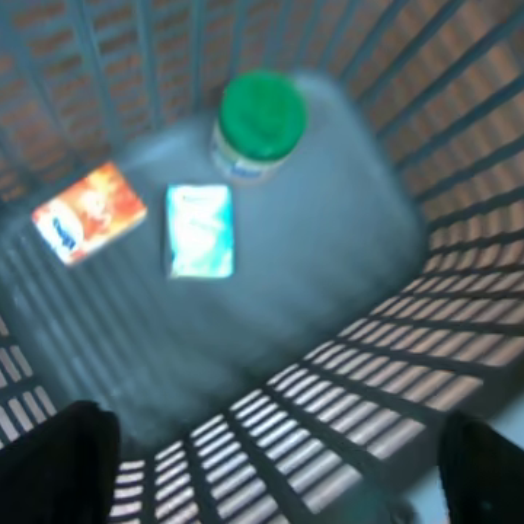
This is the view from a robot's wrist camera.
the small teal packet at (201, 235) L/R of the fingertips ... Left.
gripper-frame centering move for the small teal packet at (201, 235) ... Left: 6.0 centimeters, down: 7.7 centimeters.
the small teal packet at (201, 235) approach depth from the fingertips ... 28.5 centimeters.
